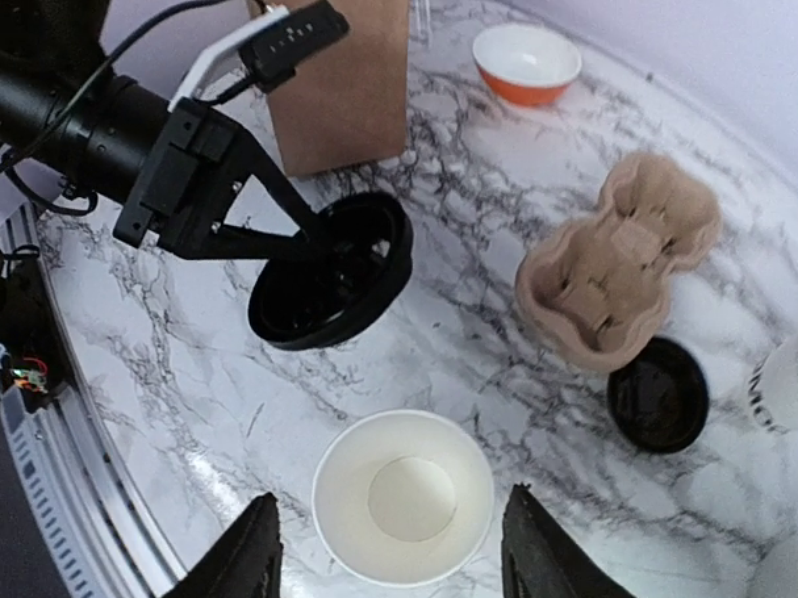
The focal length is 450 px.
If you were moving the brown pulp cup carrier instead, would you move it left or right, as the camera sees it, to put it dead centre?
left
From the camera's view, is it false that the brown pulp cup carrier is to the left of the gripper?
yes
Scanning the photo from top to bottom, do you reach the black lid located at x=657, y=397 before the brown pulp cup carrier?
no
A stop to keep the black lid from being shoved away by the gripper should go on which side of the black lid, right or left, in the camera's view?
right
